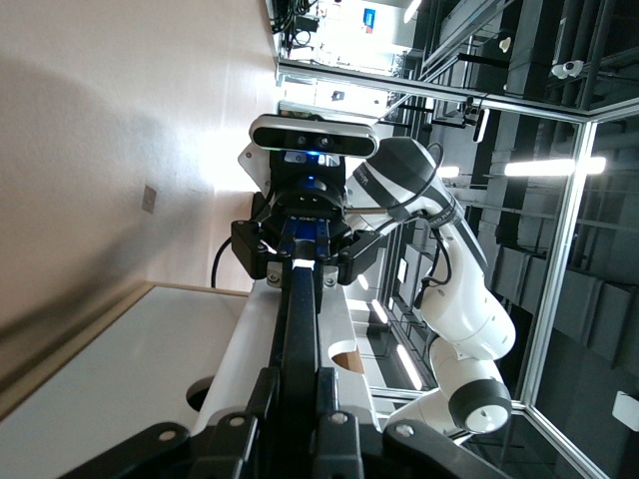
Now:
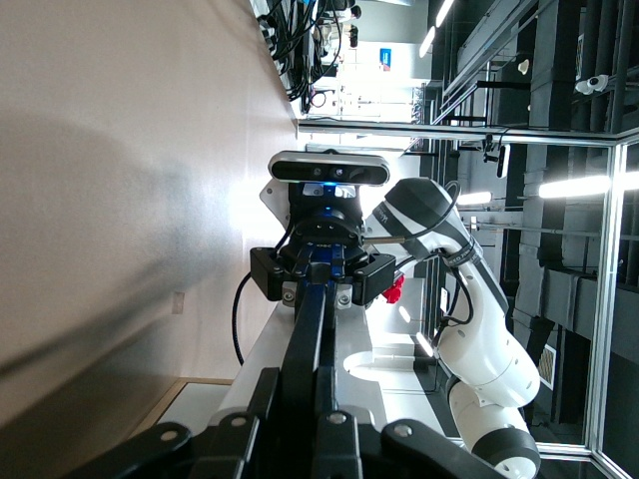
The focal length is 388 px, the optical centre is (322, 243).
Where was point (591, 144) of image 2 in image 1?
[564, 118]
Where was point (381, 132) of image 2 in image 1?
[364, 82]
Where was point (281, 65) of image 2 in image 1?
out of view
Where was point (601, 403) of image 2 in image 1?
[540, 364]
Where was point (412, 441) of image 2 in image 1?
on the gripper
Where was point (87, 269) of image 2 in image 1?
[51, 113]
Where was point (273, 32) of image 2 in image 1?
out of view
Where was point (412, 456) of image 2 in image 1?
on the gripper
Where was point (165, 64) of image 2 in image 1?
out of view
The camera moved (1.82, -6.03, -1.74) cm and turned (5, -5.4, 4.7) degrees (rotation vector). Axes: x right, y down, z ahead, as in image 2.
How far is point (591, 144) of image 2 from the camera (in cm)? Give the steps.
Match in image 1: (564, 118)
Lens distortion: small
Without the rotation = (564, 118) rotated by (-5, 5.4, -4.7) degrees = (600, 126)
Disparity in y = 126 − 144 = -18 px
Pixels from centre = 126 − 243 = -117 px
Depth = (focal length × move down − pixels from centre × move ahead) / disparity = (388 × (-6.03) − (-117) × (-1.74)) / (-18) = (-2339.64 − 203.58) / (-18) = -2543.22 / (-18) = 141.3 cm
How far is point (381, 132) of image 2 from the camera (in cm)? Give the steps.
Match in image 1: (364, 82)
Lens distortion: small
Without the rotation = (364, 82) rotated by (-5, 5.4, -4.7) degrees = (388, 114)
Disparity in y = 114 − 132 = -18 px
Pixels from centre = 114 − 243 = -129 px
Depth = (focal length × move down − pixels from centre × move ahead) / disparity = (388 × (-6.03) − (-129) × (-1.74)) / (-18) = (-2339.64 − 224.46) / (-18) = -2564.1 / (-18) = 142.4 cm
